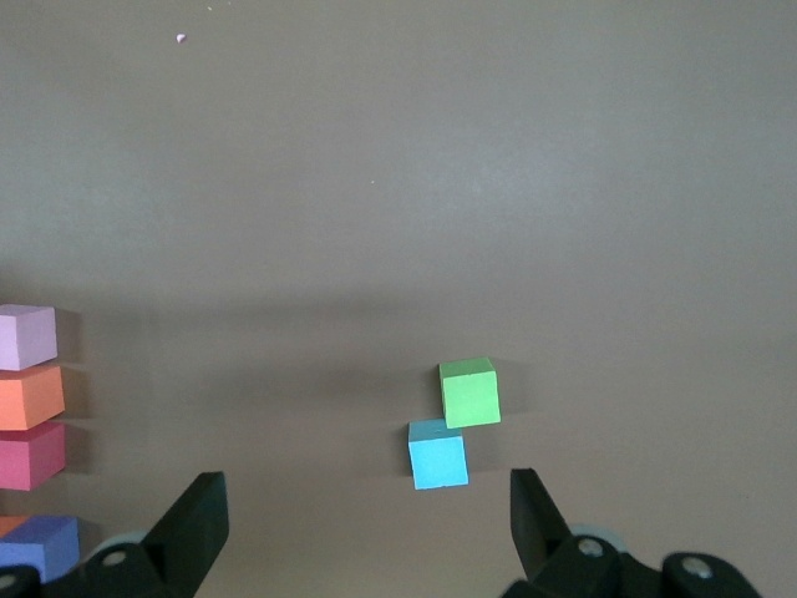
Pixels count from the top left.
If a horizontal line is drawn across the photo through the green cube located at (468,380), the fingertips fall below it.
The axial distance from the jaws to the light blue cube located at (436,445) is 0.36 m.
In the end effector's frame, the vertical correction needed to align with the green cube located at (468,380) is 0.07 m down.
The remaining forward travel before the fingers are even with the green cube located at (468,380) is 0.36 m.
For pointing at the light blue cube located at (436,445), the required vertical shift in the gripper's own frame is down.
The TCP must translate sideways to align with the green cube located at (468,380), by 0.09 m right.
